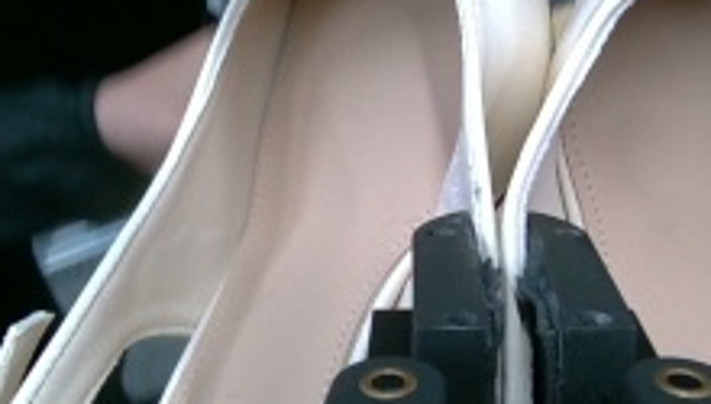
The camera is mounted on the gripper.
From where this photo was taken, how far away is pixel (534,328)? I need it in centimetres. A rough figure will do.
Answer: 8 centimetres
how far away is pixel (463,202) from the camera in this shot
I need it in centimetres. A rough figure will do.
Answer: 12 centimetres
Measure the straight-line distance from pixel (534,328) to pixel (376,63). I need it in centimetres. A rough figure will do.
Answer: 11 centimetres
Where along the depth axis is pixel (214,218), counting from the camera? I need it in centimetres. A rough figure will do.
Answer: 17 centimetres
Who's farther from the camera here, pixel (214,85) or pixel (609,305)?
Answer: Pixel (214,85)
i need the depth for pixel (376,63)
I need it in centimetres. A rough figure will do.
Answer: 18 centimetres
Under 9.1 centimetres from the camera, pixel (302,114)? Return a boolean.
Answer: False
